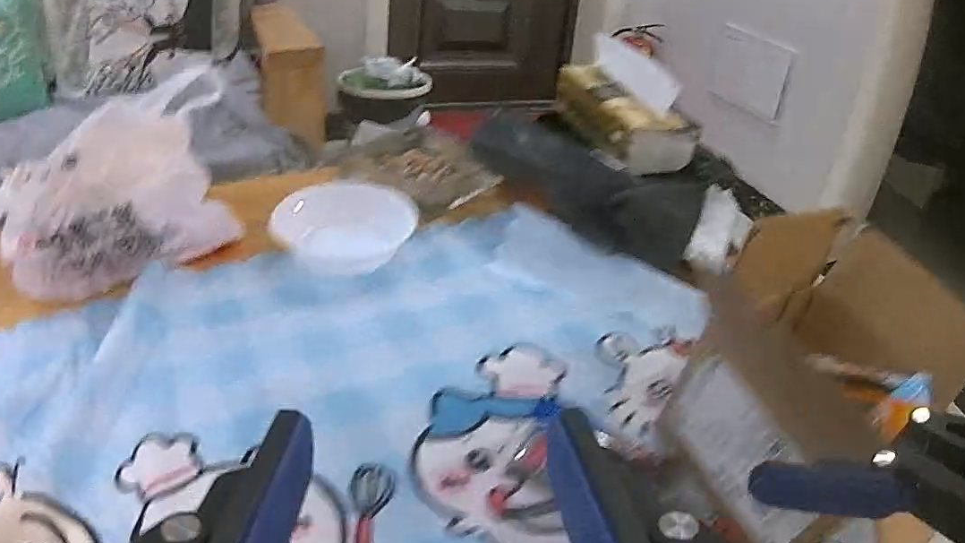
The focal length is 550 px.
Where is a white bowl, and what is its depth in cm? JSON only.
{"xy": [344, 224], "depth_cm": 56.1}
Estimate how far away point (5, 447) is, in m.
0.31
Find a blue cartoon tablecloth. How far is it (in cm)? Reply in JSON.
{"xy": [272, 354], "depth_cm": 42.6}
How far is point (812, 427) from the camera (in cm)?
22.5
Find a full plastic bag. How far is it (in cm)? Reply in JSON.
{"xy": [120, 211], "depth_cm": 40.2}
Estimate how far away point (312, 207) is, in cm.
55.8
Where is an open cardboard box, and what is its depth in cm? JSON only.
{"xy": [845, 318], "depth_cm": 33.3}
